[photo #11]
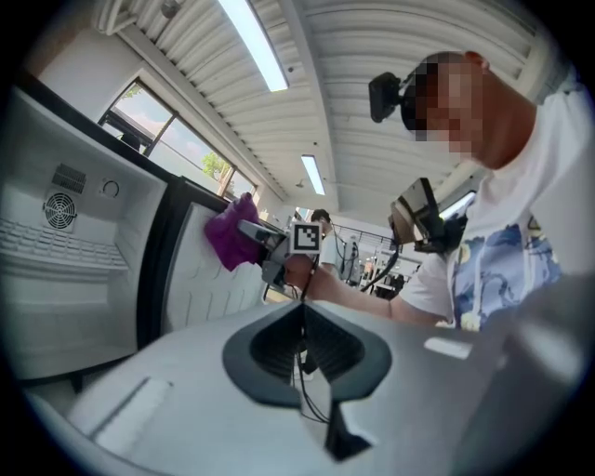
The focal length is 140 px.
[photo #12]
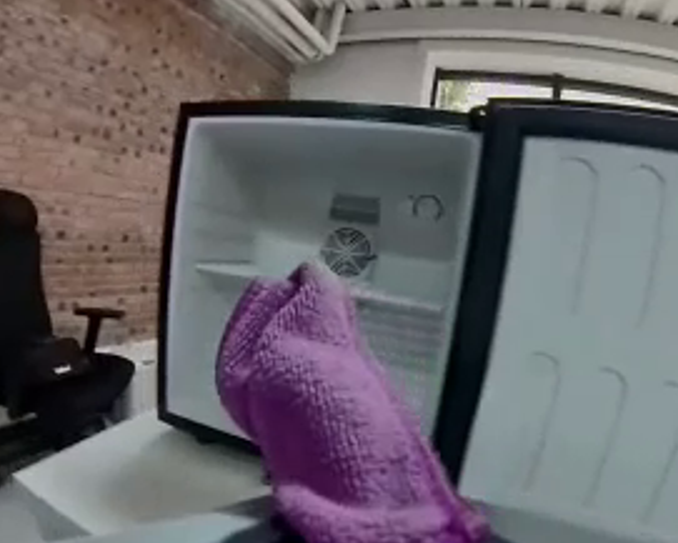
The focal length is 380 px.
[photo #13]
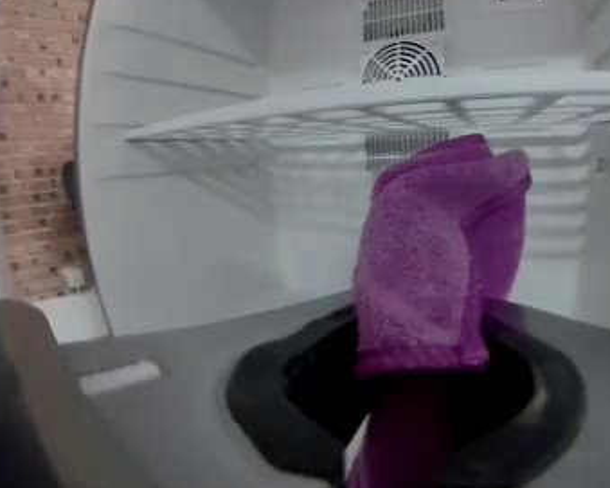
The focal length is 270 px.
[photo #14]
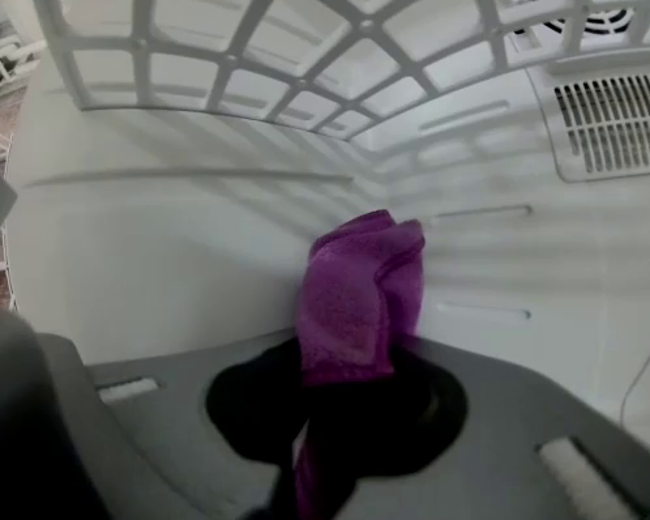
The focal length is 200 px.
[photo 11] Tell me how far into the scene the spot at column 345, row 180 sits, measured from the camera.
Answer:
The spot at column 345, row 180 sits 8.7 ft from the camera.
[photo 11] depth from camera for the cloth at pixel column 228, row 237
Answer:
The distance between the camera and the cloth at pixel column 228, row 237 comes out to 0.9 ft.
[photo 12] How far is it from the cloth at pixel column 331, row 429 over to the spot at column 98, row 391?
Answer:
From the cloth at pixel column 331, row 429 to the spot at column 98, row 391 it is 5.3 ft.
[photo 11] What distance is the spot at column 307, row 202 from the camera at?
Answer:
The scene depth at the spot at column 307, row 202 is 12.6 ft.
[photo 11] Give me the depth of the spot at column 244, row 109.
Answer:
Looking through the camera, the spot at column 244, row 109 is about 5.1 ft away.
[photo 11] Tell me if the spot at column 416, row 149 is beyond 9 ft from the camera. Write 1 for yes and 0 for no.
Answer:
0
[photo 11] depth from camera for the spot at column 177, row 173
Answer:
The scene depth at the spot at column 177, row 173 is 6.0 ft.
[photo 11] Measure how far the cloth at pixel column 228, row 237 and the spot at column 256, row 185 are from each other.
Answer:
Between the cloth at pixel column 228, row 237 and the spot at column 256, row 185, the distance is 12.1 ft.
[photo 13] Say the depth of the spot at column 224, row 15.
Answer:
The spot at column 224, row 15 sits 0.8 ft from the camera.
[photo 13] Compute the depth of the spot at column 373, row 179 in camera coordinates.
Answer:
Along the camera's viewing axis, the spot at column 373, row 179 is 0.9 ft out.
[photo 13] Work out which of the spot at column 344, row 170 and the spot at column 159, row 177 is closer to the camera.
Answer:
Between the spot at column 344, row 170 and the spot at column 159, row 177, the one that comes first in depth is the spot at column 159, row 177.
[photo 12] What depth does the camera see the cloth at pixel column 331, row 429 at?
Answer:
Judging by eye, the cloth at pixel column 331, row 429 is 0.3 ft from the camera.
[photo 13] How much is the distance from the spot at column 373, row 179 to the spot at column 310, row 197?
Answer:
The spot at column 373, row 179 and the spot at column 310, row 197 are 0.3 ft apart.
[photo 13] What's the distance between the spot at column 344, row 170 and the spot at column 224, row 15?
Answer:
Between the spot at column 344, row 170 and the spot at column 224, row 15, the distance is 0.7 ft.
